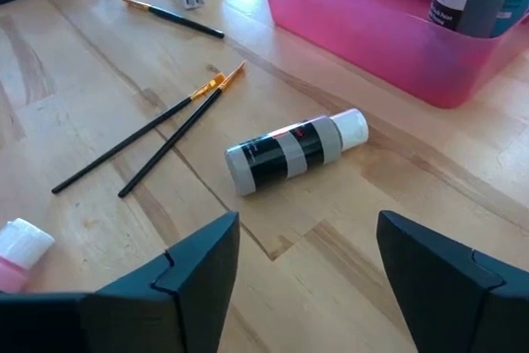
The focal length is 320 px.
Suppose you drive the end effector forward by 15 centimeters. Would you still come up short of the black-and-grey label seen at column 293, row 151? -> no
